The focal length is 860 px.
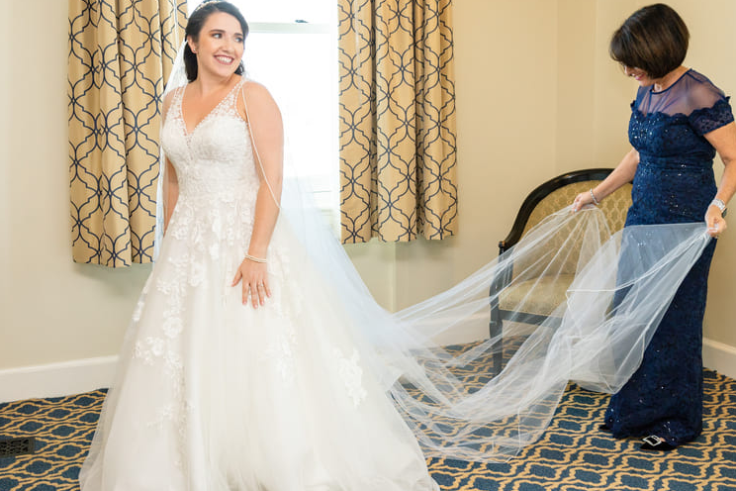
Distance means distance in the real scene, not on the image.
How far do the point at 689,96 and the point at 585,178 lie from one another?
57.5 inches

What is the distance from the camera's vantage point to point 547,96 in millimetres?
5016

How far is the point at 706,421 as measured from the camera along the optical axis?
3673mm

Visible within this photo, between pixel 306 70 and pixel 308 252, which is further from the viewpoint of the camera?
pixel 306 70

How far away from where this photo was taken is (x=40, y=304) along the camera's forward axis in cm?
419

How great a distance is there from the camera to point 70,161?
402 cm

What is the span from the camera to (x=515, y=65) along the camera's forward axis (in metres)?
4.93

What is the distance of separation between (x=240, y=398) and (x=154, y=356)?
0.31m

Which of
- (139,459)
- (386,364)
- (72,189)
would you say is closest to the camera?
(139,459)

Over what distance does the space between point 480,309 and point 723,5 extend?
204 centimetres

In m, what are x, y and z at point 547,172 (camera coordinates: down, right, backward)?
(-0.43, 1.07, -5.08)

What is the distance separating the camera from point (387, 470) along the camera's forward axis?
9.69ft

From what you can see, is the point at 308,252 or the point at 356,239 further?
the point at 356,239

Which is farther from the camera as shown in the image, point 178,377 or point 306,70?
point 306,70

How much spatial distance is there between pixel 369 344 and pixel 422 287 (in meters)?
1.86

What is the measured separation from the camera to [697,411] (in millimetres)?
3407

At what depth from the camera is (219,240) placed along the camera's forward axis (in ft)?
9.33

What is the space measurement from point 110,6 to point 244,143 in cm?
151

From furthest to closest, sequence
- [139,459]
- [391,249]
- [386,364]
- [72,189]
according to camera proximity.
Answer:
[391,249] > [72,189] > [386,364] > [139,459]

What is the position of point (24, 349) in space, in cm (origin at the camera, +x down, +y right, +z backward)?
(50, -165, -420)

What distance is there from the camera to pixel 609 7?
4.66 m

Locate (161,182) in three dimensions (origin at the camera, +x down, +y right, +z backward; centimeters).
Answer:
(-23, -75, -316)

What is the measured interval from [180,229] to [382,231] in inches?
73.1
